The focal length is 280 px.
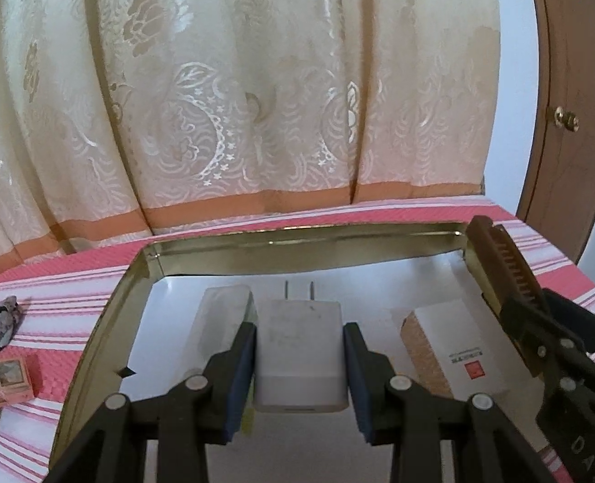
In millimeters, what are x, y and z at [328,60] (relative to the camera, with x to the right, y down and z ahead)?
(33, -196, 254)

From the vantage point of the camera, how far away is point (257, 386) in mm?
94

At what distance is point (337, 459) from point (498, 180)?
63.3 cm

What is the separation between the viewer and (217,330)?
12.3cm

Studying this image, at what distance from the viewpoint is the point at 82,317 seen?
20.3cm

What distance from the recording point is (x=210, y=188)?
1.045 ft

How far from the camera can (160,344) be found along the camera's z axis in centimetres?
17.0

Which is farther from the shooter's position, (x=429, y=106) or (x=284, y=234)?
(x=429, y=106)

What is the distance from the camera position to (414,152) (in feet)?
1.14

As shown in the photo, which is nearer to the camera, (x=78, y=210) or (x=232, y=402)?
(x=232, y=402)

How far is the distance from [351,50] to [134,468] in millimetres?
362

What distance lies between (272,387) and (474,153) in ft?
1.47

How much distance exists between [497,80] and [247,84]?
1.189 ft

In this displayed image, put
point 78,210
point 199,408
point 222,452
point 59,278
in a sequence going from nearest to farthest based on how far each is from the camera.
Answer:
point 199,408, point 222,452, point 59,278, point 78,210

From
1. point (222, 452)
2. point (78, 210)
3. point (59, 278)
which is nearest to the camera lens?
point (222, 452)

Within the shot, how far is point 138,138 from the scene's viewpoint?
266 mm

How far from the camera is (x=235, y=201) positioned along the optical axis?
336 millimetres

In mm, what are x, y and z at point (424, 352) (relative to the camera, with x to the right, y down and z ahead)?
(77, 66, 146)

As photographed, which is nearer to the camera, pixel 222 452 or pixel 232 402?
pixel 232 402

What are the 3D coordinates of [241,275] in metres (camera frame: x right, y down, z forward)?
(-0.047, 0.029, 0.233)

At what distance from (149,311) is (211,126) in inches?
7.82

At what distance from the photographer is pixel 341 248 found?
0.763 ft

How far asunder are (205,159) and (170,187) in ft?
0.19
